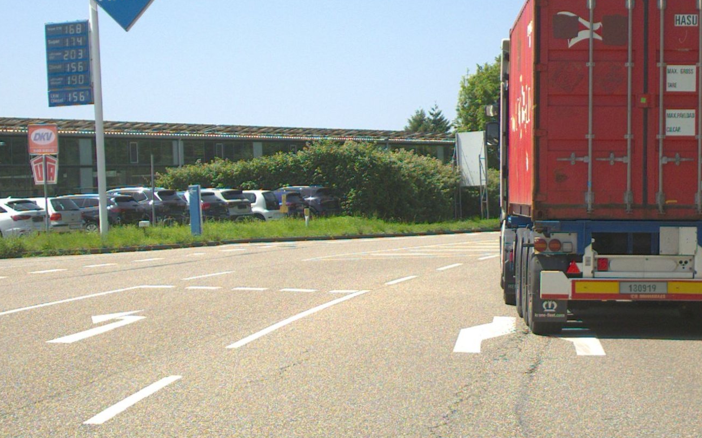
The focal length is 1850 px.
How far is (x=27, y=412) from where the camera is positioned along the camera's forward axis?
1290 centimetres

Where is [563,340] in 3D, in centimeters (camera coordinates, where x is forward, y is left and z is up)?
(1990, -228, -130)

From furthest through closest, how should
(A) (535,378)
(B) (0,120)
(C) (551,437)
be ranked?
(B) (0,120), (A) (535,378), (C) (551,437)

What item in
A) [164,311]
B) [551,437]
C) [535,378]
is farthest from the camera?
[164,311]

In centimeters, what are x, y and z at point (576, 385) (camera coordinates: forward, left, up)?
(1557, -189, -139)

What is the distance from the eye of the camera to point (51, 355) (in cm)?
1744

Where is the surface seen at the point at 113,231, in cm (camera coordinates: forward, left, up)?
(5325, 683, -37)

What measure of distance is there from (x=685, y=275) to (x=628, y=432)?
9.92 m

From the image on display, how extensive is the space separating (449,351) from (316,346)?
1.35 m

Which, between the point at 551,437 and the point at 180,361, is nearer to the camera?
the point at 551,437

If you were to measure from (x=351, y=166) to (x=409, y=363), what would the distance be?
55110 mm

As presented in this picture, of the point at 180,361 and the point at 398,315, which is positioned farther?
the point at 398,315

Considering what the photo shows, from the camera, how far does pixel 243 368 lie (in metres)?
16.5

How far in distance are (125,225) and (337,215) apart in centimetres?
1906

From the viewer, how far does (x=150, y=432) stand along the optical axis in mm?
11981

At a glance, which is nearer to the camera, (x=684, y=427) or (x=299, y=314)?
(x=684, y=427)

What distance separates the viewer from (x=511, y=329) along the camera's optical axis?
21810mm

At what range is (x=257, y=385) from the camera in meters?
15.1

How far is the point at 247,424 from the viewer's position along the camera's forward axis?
12.5m

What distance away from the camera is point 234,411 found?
13231 mm

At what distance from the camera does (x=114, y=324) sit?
2140cm

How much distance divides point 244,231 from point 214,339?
34995 mm

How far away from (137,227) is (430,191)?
19706 mm
